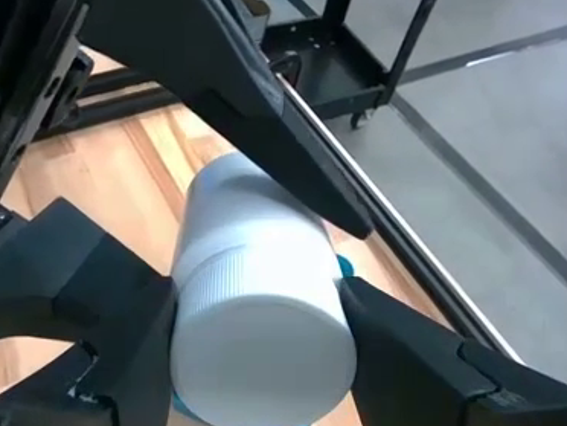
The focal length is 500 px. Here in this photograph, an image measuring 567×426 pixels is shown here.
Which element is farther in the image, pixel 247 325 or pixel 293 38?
pixel 293 38

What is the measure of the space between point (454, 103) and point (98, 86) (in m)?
1.882

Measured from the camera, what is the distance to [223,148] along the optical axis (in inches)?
24.86

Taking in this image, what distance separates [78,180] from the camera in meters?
0.558

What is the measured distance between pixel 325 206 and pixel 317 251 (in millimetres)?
13

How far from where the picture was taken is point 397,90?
2195 mm

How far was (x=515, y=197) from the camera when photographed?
1.947 metres

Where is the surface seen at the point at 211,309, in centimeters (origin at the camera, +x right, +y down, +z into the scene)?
(-1.3, 1.7, 8.7)

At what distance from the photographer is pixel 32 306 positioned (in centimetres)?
11.4

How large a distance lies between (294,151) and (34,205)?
1.655 ft

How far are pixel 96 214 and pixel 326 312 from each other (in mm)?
497

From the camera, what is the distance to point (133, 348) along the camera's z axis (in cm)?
6.9

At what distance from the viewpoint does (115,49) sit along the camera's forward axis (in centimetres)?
8.9

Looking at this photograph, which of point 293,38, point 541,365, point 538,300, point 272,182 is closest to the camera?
point 272,182

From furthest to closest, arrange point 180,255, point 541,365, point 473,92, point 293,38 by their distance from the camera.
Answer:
point 473,92, point 293,38, point 541,365, point 180,255

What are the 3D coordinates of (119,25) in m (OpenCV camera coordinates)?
(-0.030, -0.034, 0.086)

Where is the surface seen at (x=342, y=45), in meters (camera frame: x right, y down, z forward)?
(0.218, -0.645, 1.956)

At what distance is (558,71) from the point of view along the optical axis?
2517 mm

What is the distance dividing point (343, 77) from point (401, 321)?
1838 mm

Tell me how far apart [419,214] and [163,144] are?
1335mm

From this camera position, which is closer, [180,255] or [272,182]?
[180,255]

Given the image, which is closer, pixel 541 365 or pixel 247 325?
pixel 247 325

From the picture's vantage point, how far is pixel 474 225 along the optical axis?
1.819 meters
